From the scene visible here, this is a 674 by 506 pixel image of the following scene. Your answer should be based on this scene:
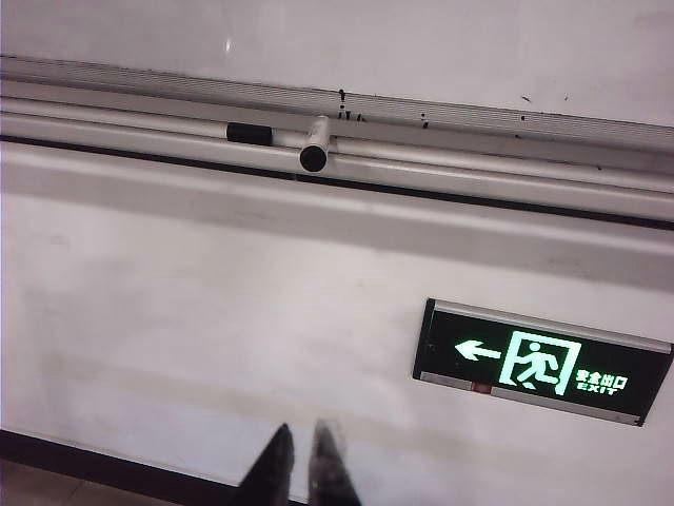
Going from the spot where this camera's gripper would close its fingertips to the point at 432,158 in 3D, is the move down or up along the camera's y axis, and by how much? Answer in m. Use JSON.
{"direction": "up", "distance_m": 0.106}

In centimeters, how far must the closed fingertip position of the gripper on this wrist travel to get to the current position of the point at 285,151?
26.1

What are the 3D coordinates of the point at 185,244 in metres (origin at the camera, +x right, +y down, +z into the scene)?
(-0.148, -0.007, 0.453)

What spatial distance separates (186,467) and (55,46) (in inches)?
19.84

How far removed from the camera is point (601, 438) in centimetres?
46.3

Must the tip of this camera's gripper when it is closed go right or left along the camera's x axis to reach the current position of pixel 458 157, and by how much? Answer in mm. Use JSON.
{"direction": "right", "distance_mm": 95}

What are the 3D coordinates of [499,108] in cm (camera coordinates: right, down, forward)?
(11.4, -10.4, 34.9)

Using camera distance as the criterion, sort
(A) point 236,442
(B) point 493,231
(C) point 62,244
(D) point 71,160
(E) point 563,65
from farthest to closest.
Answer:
(A) point 236,442
(C) point 62,244
(D) point 71,160
(B) point 493,231
(E) point 563,65

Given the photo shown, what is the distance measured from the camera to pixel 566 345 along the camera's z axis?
42.1 cm

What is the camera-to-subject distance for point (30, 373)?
59.2 centimetres

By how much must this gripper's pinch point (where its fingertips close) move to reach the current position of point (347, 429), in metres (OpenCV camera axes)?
(0.013, 0.158, 0.431)

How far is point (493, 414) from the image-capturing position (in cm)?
47.8

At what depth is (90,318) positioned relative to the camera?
1.724 ft

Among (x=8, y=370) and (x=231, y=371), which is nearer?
(x=231, y=371)

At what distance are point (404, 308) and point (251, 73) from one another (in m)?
0.24

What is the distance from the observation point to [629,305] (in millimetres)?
394

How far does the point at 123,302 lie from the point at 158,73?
0.24m

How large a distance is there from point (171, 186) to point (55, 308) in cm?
22.8

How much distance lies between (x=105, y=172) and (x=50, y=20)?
0.416ft

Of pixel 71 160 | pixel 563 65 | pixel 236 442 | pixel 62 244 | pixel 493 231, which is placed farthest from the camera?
pixel 236 442

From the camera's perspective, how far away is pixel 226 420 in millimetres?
560

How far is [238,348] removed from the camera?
1.659ft

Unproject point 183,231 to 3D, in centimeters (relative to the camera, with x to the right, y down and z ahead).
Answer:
(-14.8, -1.9, 44.6)

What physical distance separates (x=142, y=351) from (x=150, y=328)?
3.7 cm

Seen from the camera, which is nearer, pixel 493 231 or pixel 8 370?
pixel 493 231

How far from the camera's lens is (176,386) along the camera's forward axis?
1.806 feet
